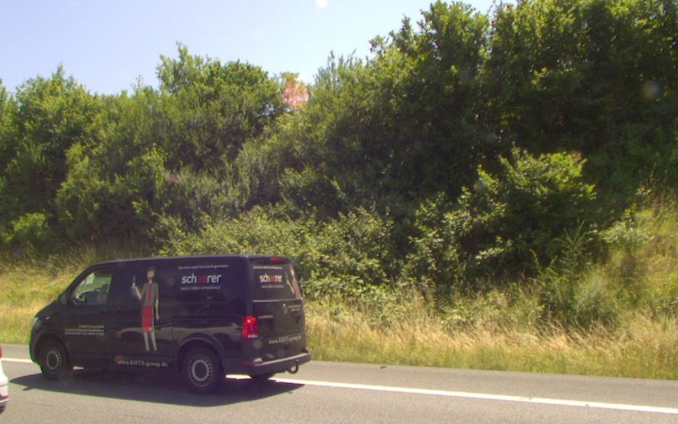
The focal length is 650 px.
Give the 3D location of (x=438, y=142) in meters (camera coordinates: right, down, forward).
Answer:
(3.32, -2.21, 23.52)

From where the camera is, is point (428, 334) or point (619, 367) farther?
point (428, 334)

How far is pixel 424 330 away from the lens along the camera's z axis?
15.1m

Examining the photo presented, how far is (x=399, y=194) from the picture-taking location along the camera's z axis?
75.0 ft

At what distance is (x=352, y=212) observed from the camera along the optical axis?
21.6 meters

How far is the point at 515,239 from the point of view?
1855cm

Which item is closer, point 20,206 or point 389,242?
point 389,242

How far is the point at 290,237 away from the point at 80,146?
50.2ft

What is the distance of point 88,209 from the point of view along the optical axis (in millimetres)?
27244

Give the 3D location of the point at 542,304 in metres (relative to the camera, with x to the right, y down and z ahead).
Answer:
(4.74, 2.15, 16.27)

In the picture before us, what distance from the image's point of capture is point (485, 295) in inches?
684

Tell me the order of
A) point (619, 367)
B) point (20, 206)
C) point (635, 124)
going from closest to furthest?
point (619, 367) < point (635, 124) < point (20, 206)

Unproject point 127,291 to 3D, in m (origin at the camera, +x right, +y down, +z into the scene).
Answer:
(-3.23, 1.14, 9.53)

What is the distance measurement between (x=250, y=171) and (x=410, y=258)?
10111 millimetres

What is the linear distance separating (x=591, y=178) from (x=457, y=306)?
786cm

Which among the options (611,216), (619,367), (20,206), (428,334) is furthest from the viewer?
(20,206)

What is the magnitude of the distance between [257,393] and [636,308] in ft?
34.5

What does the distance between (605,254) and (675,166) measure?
4551 mm

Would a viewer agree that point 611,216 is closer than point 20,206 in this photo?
Yes

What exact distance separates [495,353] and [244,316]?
618 centimetres

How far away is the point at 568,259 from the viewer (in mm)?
18651

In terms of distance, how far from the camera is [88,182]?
28.5 metres

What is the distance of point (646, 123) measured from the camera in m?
23.3
